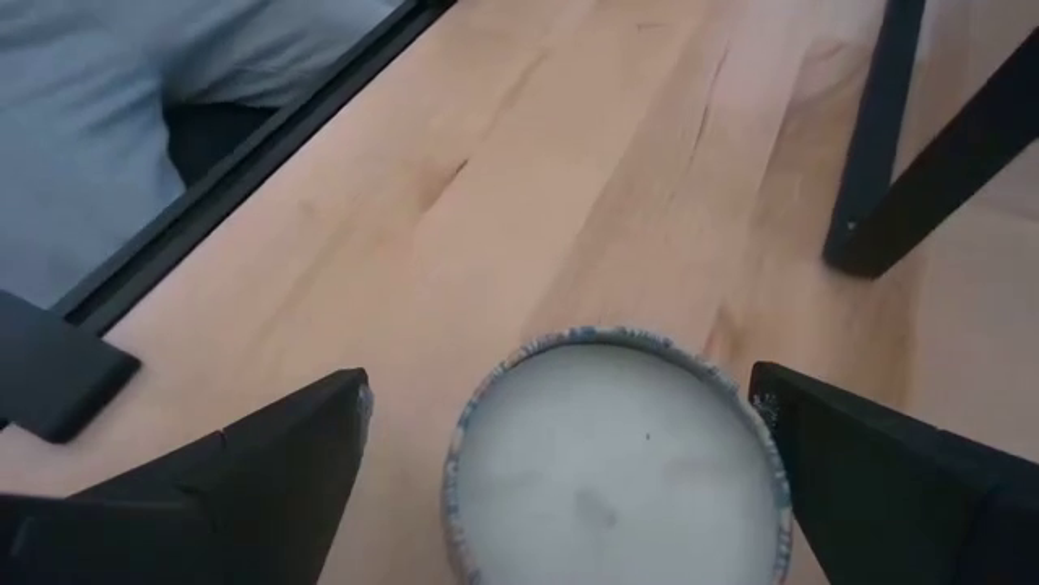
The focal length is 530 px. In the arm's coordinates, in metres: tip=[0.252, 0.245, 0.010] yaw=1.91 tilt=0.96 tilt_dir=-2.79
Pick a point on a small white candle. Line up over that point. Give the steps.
Small white candle: pixel (617, 455)
Where the gripper would land: (565, 381)
Offset right in the image ≈ 0.009 m
Offset up in the image ≈ -0.017 m
Image right, in the arm's axes = (cos(yaw), sin(yaw)) = (cos(1.91), sin(1.91)) = (-0.333, 0.943)
Image up, in the arm's axes = (-sin(yaw), cos(yaw)) = (-0.943, -0.333)
Move = offset right × image right + offset up × image up = 0.009 × (-0.333, 0.943) + (-0.017) × (-0.943, -0.333) = (0.013, 0.014) m
New position = tip + move = (0.252, 0.245) + (0.013, 0.014) = (0.265, 0.259) m
Length of the move = √(0.013² + 0.014²) = 0.019 m
Lined up before moving (within 0.02 m)? 0.019 < 0.02, so yes
